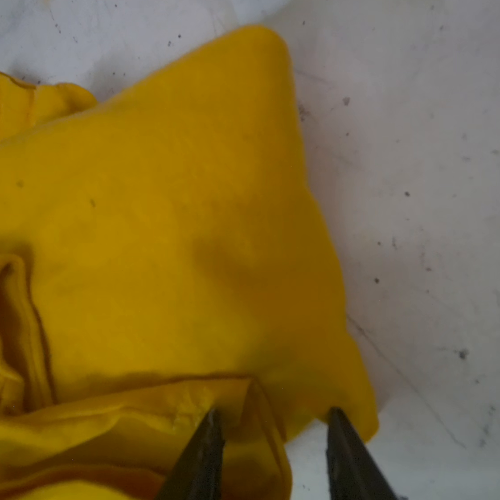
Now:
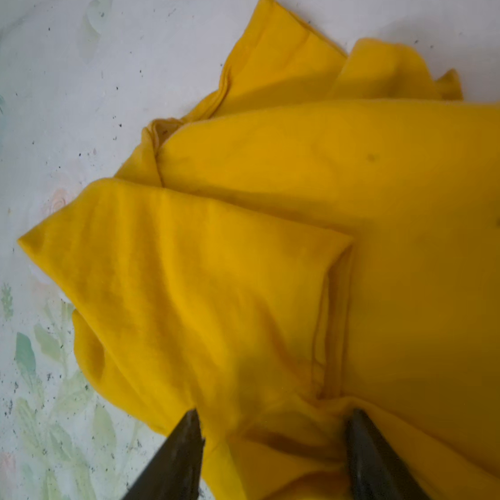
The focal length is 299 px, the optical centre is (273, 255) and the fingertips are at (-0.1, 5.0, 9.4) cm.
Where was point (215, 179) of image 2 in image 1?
out of view
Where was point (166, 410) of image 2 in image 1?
out of view
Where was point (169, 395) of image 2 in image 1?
out of view
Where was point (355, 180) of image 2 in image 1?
[20, 206]
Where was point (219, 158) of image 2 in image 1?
out of view
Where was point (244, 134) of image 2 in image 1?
out of view
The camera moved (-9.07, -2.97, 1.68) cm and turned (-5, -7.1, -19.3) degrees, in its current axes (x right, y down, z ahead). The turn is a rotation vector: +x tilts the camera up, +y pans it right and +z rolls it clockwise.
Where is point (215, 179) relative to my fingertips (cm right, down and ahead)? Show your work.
Same point in image 1: out of view, so can't triangulate
Depth ≈ 12.1 cm
Right of the camera ≈ -2.4 cm
Down from the camera ≈ -2.9 cm
Offset = (right, down, depth) - fingertips = (-2.4, -2.9, 12.1) - (-0.1, 5.0, 9.4) = (-2.3, -7.9, 2.7) cm
Between the fingers? no
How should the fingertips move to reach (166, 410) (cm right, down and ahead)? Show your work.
Same point in image 1: out of view, so can't triangulate
Depth ≈ 11.2 cm
Right of the camera ≈ -4.0 cm
Down from the camera ≈ 5.4 cm
Offset = (right, down, depth) - fingertips = (-4.0, 5.4, 11.2) - (-0.1, 5.0, 9.4) = (-3.9, 0.4, 1.8) cm
Between the fingers? maybe
